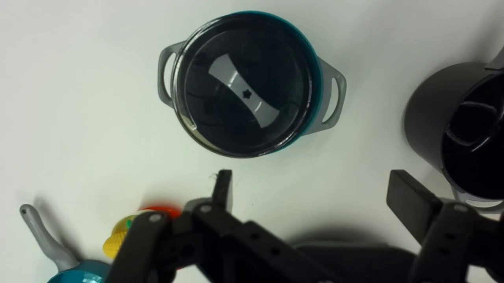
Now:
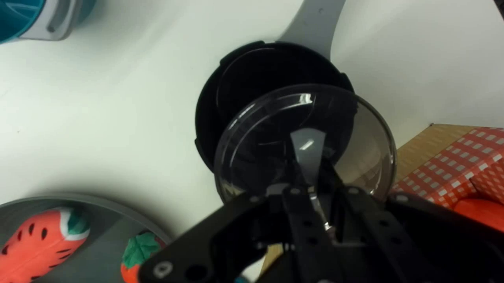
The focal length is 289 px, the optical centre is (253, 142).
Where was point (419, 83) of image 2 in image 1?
out of view
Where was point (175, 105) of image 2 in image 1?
[373, 146]
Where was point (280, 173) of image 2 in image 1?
moved
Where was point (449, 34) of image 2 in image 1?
out of view
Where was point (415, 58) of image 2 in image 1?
out of view
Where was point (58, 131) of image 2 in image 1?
[282, 197]
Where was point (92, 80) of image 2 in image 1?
[304, 148]
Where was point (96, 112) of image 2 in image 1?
[310, 173]
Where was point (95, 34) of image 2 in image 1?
hidden
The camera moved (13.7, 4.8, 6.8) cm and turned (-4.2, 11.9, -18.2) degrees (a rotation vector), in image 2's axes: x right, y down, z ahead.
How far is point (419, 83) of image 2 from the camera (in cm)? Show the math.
Same point in image 1: out of view, so can't triangulate
Depth by eye ≈ 28.0 cm
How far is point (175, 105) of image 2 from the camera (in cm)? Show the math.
Same point in image 1: (373, 146)
Lens distortion: small
With the camera's turn undone = (373, 146) rotated by (4.2, -11.9, 18.2) degrees = (305, 151)
Disparity in x = 305 − 175 = 130 px
Pixels from centre = 305 − 253 = 52 px
Depth = (focal length × move right − pixels from centre × move ahead) / disparity = (289 × 13.7 − 52 × 6.8) / 130 = (3959.3 − 353.6) / 130 = 3605.7 / 130 = 27.7 cm
